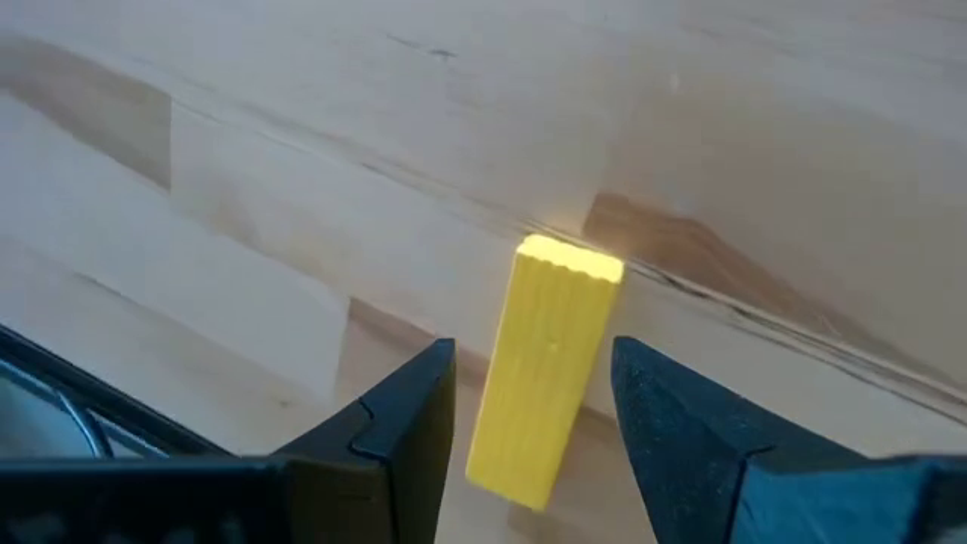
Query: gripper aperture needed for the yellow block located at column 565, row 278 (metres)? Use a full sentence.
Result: The real width of the yellow block located at column 565, row 278 is roughly 0.023 m.
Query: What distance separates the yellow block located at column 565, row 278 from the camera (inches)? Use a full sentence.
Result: The distance from the camera to the yellow block located at column 565, row 278 is 4.2 in.
